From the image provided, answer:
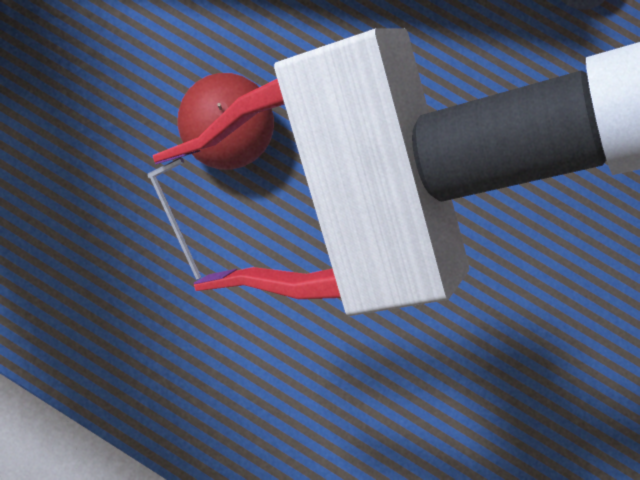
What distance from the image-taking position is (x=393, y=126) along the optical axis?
0.321 m

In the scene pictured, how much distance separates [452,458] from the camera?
60.9 cm

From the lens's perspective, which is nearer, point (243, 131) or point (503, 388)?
point (243, 131)

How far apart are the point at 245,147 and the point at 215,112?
3.5 cm

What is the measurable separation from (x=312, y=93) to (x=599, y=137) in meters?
0.120

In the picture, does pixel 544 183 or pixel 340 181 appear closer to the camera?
pixel 340 181

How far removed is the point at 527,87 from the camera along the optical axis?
316 mm

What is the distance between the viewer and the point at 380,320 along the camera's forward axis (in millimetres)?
623

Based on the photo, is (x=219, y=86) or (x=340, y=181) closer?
(x=340, y=181)

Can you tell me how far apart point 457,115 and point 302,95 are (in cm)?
6.8

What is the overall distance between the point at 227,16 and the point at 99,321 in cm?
28.1

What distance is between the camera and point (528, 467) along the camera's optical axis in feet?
1.996

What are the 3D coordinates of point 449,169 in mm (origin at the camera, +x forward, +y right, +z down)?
(322, 55, -30)

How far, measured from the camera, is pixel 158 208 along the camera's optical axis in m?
0.633

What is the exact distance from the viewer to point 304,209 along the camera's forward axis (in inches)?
24.96

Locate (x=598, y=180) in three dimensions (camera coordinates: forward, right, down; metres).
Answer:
(0.639, 0.235, -0.050)

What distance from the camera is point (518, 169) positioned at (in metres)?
0.315
